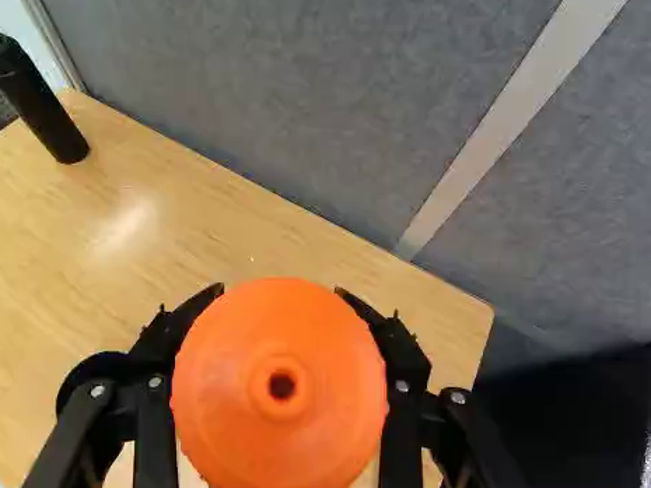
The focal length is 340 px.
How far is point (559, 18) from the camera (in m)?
0.279
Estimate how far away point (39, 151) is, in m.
0.722
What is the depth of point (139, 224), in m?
0.641
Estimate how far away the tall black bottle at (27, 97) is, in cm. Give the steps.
True size ≈ 7.2 cm
Endpoints: (15, 109), (46, 80)
Size in pixels = √((46 - 15)² + (109 - 80)²) = 42 px
Depth = focal length × true size / size in pixels = 340 × 7.2 / 42 = 58.3 cm
